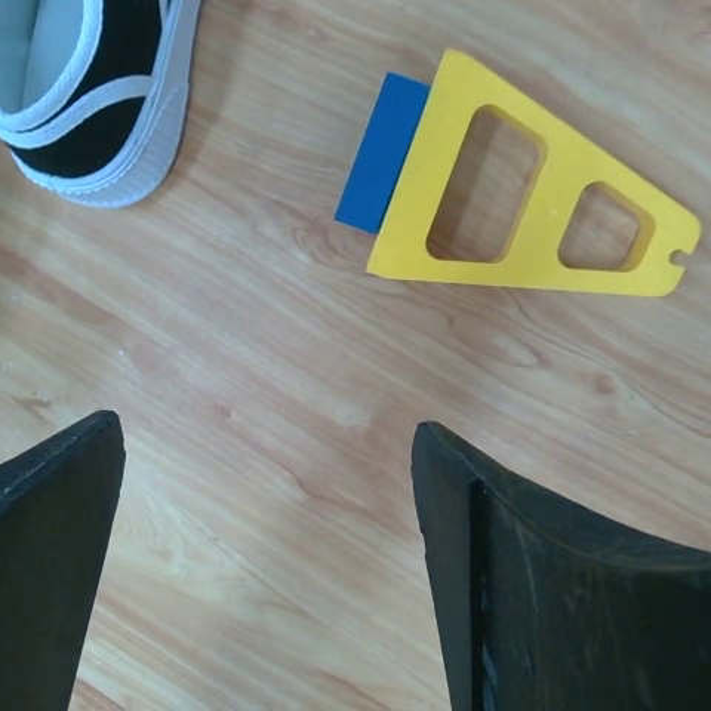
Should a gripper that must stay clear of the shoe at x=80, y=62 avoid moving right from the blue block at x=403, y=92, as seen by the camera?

no

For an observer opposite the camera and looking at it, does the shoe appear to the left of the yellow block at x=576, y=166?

no

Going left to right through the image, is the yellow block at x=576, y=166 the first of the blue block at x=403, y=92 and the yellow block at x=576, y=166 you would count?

no

